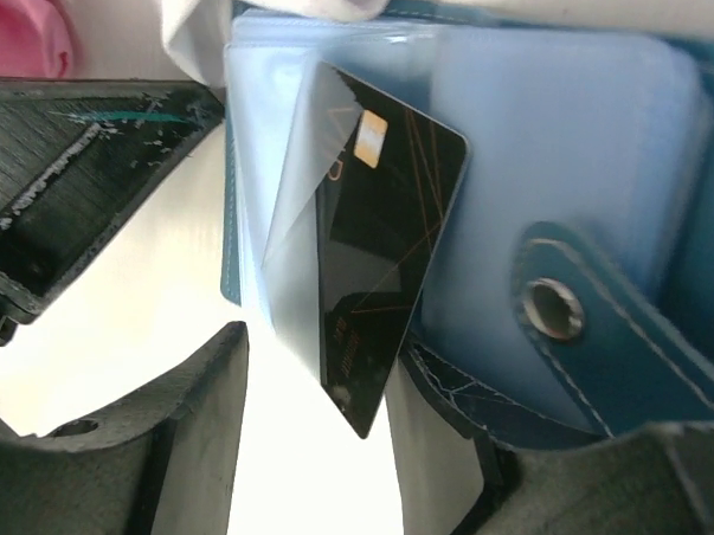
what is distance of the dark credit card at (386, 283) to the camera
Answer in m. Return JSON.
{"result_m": 0.118}

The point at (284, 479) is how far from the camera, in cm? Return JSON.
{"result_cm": 20.2}

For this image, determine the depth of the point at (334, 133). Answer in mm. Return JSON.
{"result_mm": 120}

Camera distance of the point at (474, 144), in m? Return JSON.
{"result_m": 0.101}

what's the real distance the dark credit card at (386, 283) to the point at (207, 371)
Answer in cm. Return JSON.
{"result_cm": 4.4}

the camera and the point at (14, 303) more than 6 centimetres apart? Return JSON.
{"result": true}

